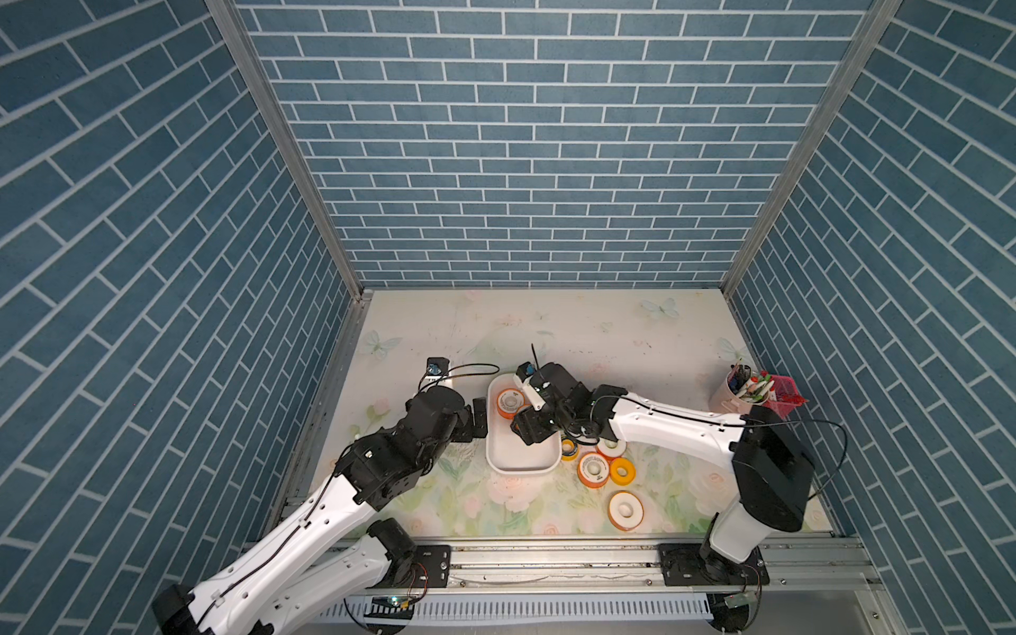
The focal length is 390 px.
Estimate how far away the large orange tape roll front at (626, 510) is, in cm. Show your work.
Edge pixels: (617, 528), (634, 493)
Real size ≈ 7.6 cm
Size in pixels = √((634 − 617)² + (528 − 493)²) = 39 px
Depth = focal length × real size / size in pixels = 390 × 7.6 / 39 = 76.0 cm
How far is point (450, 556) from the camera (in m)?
0.77
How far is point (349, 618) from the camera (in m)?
0.70
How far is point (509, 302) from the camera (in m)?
1.21
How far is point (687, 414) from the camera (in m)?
0.53
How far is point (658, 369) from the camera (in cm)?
106.4
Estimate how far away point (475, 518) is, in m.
0.81
